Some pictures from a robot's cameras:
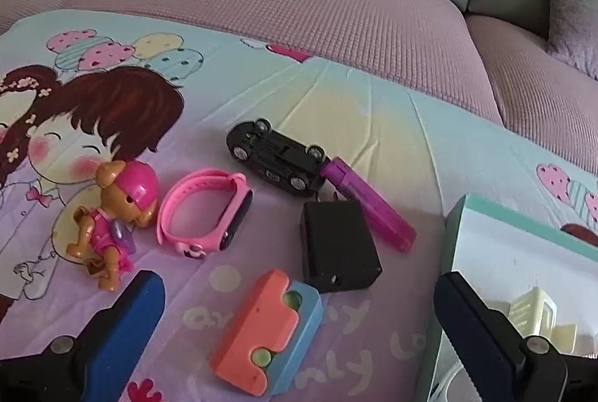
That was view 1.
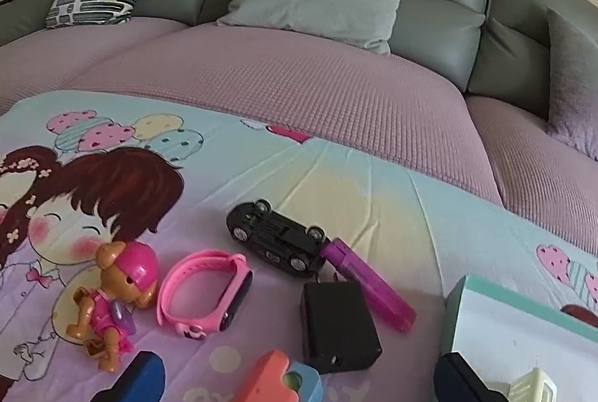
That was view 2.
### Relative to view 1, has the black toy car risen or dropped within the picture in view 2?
dropped

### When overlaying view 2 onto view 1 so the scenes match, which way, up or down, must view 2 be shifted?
up

